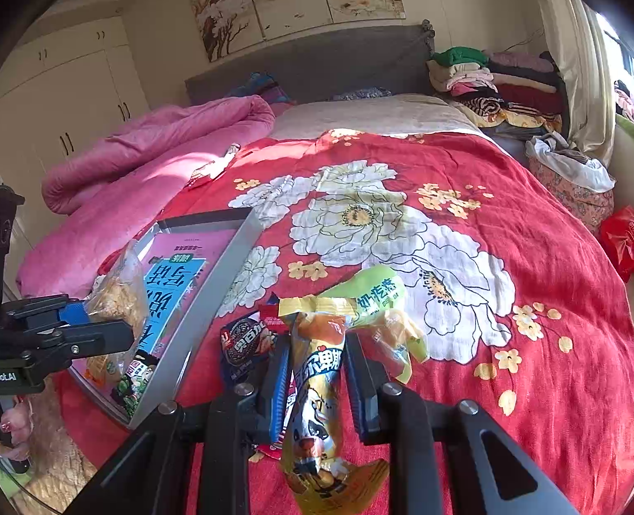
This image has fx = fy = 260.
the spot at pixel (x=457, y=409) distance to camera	6.2 centimetres
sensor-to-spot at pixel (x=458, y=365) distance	14.9 centimetres
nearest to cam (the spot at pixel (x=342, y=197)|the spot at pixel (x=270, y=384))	The spot at pixel (x=270, y=384)
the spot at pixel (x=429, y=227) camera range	24.3 centimetres
